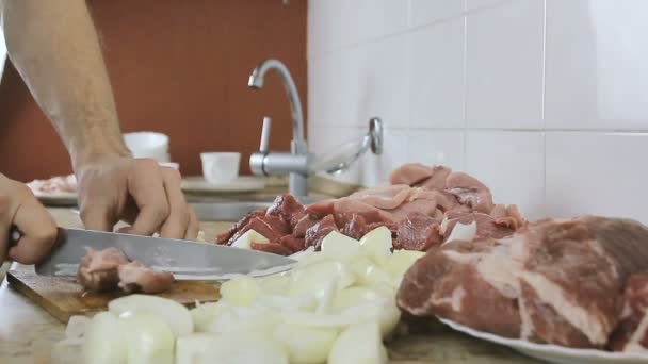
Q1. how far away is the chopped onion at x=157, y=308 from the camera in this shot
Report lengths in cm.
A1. 100 centimeters

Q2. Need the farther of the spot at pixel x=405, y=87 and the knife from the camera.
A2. the spot at pixel x=405, y=87

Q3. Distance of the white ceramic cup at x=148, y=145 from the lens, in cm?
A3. 241 centimeters

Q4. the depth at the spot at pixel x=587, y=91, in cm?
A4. 134 centimeters

